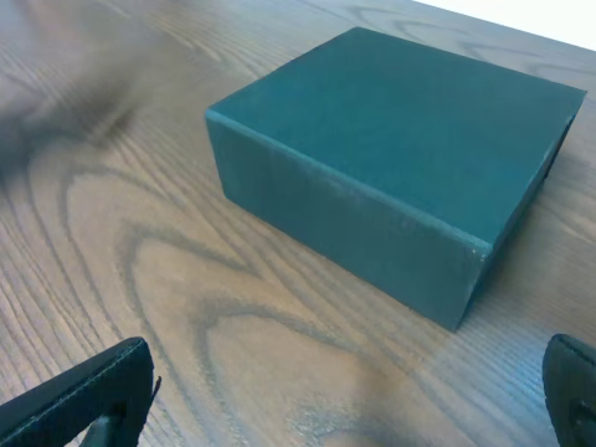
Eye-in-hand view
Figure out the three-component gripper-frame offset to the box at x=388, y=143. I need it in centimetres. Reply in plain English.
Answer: Approximately 2.7cm to the right, 1.3cm up and 16.8cm forward.
